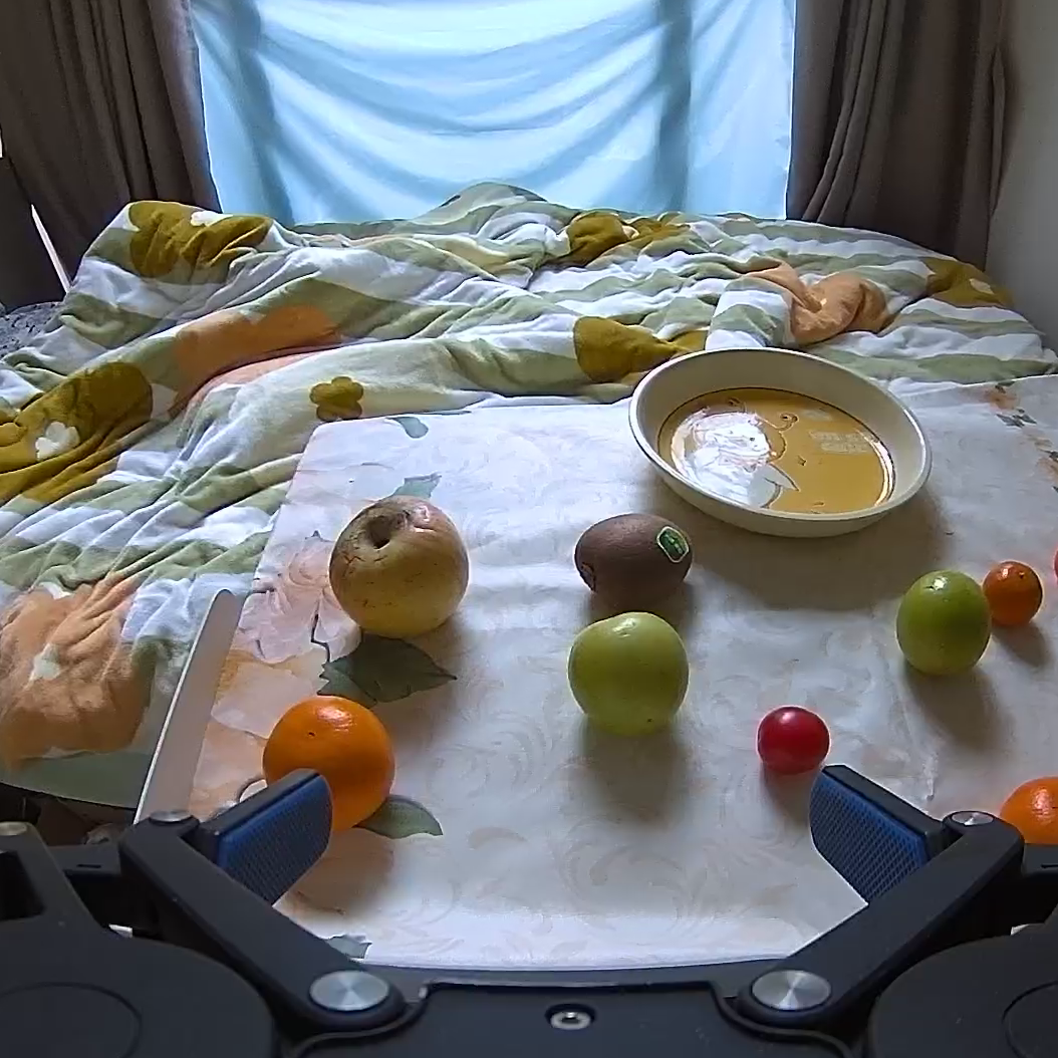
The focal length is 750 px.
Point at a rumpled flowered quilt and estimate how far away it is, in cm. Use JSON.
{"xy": [219, 366], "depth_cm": 90.9}
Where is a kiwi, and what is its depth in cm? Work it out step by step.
Position in the image: (632, 562)
Opposite edges: (577, 569), (692, 557)
Size in the image = √((692 - 577)² + (569 - 557)²) = 116 px
True size ≈ 6.0 cm
Depth = focal length · true size / size in the image = 750 · 6.0 / 116 = 38.8 cm
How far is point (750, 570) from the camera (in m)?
0.415
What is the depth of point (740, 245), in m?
1.145
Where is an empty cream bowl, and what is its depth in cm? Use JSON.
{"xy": [779, 454], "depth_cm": 48.0}
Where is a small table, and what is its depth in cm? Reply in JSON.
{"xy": [529, 848], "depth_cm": 30.8}
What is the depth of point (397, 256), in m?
1.000
